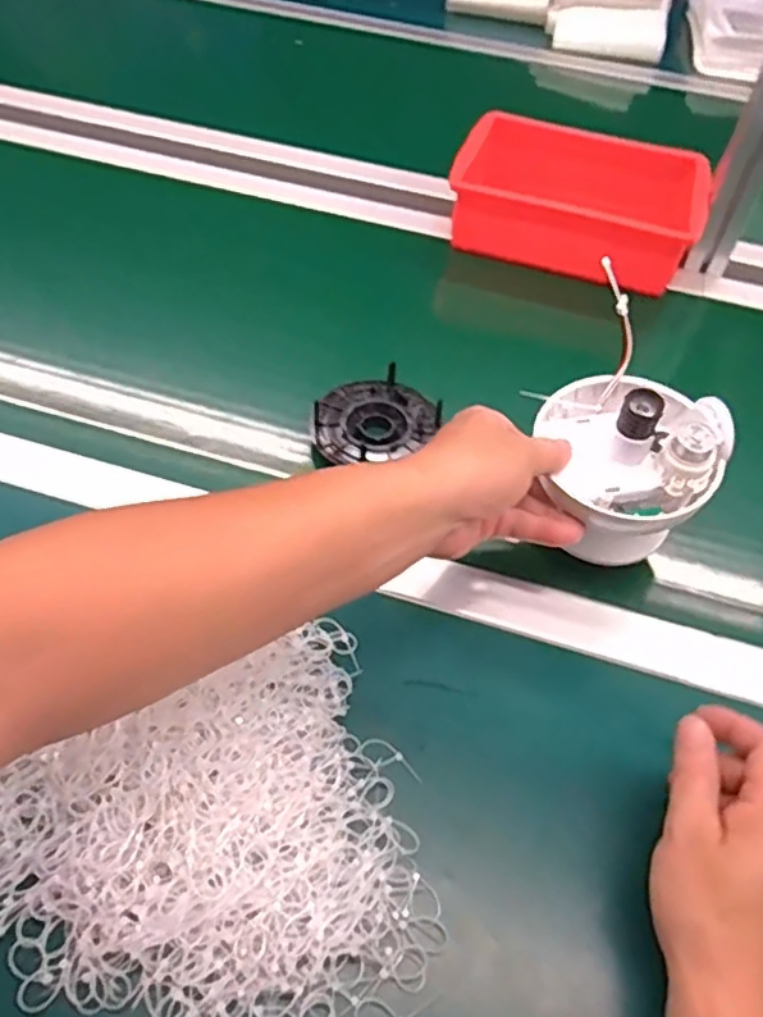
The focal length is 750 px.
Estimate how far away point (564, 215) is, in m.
0.745
